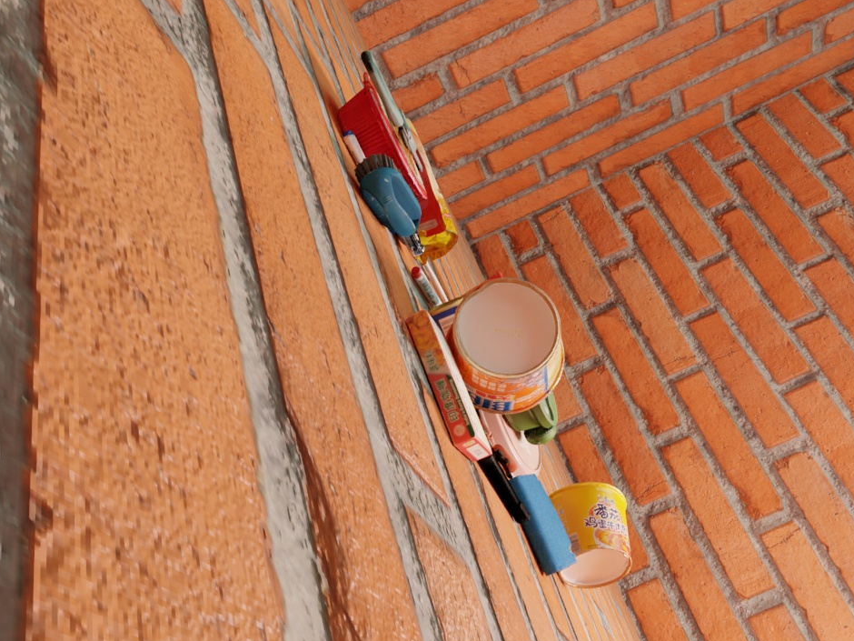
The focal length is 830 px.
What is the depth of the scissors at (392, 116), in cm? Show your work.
Edges: (361, 52), (422, 168)
Real span across the line of sight ≈ 17.8 cm
Apparent span = √((422 - 361)² + (168 - 52)²) = 131 px
Distance from the camera = focal length · real span / apparent span = 830 · 17.8 / 131 = 112.8 cm
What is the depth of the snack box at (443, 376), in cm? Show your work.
Edges: (416, 312), (478, 460)
Real span across the line of sight ≈ 17.2 cm
Apparent span = √((478 - 416)² + (460 - 312)²) = 160 px
Distance from the camera = focal length · real span / apparent span = 830 · 17.2 / 160 = 89.2 cm
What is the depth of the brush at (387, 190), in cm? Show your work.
Edges: (365, 158), (414, 233)
Real span across the line of sight ≈ 11.2 cm
Apparent span = √((414 - 365)² + (233 - 158)²) = 90 px
Distance from the camera = focal length · real span / apparent span = 830 · 11.2 / 90 = 103.3 cm
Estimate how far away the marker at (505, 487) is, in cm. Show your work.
Edges: (487, 455), (521, 524)
Real span across the line of sight ≈ 9.1 cm
Apparent span = √((521 - 487)² + (524 - 455)²) = 77 px
Distance from the camera = focal length · real span / apparent span = 830 · 9.1 / 77 = 98.1 cm
